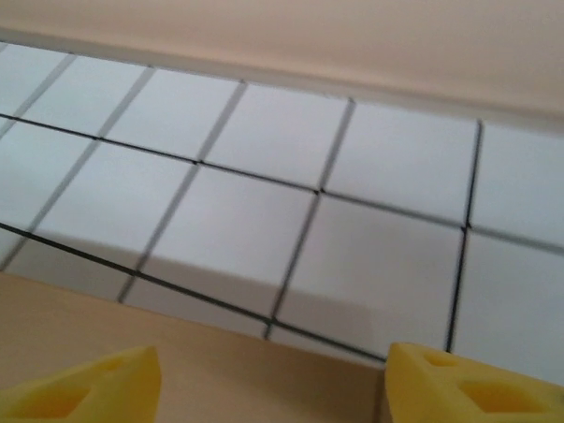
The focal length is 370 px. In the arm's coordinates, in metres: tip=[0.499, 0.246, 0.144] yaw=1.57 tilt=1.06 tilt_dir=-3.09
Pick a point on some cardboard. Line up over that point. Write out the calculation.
Cardboard: pixel (237, 390)
Where the gripper would land: (289, 407)
Offset right in the picture ≈ -0.022 m
Offset up in the picture ≈ 0.007 m
Picture right, in the arm's axes = (cos(yaw), sin(yaw)) = (cos(1.57), sin(1.57)) = (0.001, 1.000)
Picture up, in the arm's axes = (-sin(yaw), cos(yaw)) = (-1.000, 0.001)
Move = offset right · picture right + offset up · picture up = -0.022 · (0.001, 1.000) + 0.007 · (-1.000, 0.001) = (-0.007, -0.022) m
New position = tip + move = (0.499, 0.246) + (-0.007, -0.022) = (0.492, 0.224) m
Distance to move = √((-0.007)² + (-0.022)²) = 0.023 m
Lined up before moving (within 0.02 m)? 0.023 ≥ 0.02, so no
